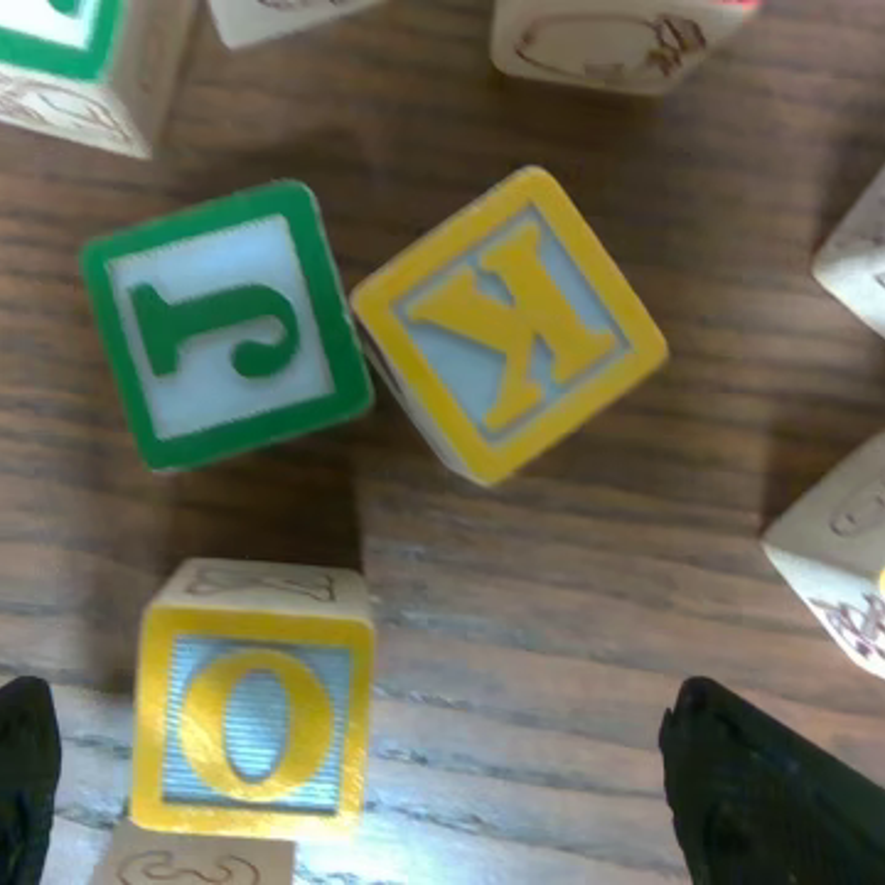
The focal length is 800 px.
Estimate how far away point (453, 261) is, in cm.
9.9
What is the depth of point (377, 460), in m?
0.131
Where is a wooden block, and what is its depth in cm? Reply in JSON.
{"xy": [515, 335], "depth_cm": 10.0}
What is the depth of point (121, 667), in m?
0.131
